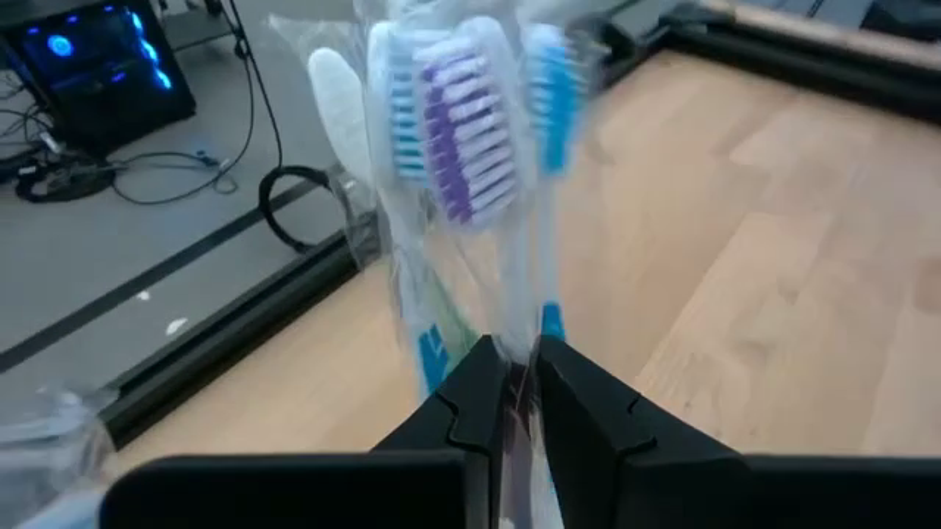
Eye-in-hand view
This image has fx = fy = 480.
Prompt: To aim at the wrapped toothbrush at column 469, row 162, must I shift up or down in what my camera sees?
Response: up

Prompt: Looking at the gripper, is the wrapped toothbrush at column 469, row 162 off to its left or its right?
Response: left

Prompt: What is the depth value of the wrapped toothbrush at column 469, row 162? Round it.
Response: approximately 10 cm

